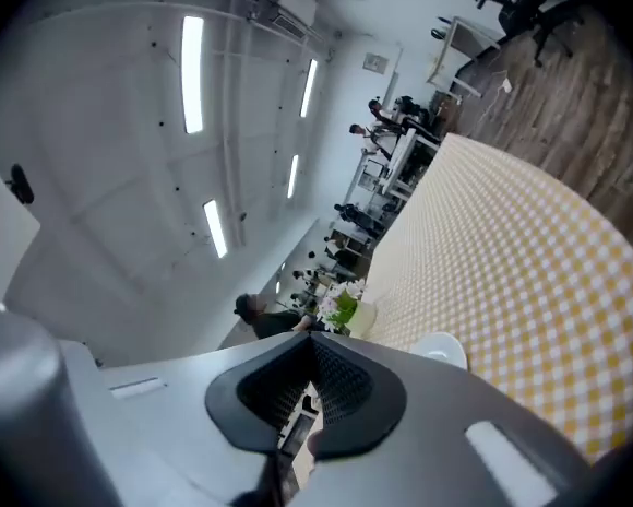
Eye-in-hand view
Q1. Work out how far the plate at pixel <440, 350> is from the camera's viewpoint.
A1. It's 8.5in away.

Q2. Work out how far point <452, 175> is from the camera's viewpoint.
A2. It's 15.8in away.

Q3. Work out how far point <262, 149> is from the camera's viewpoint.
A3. It's 127.5in away.

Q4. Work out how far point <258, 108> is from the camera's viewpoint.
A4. It's 96.7in away.

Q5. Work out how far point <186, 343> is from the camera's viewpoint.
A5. It's 103.6in away.

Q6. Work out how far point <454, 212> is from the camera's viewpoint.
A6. It's 13.5in away.

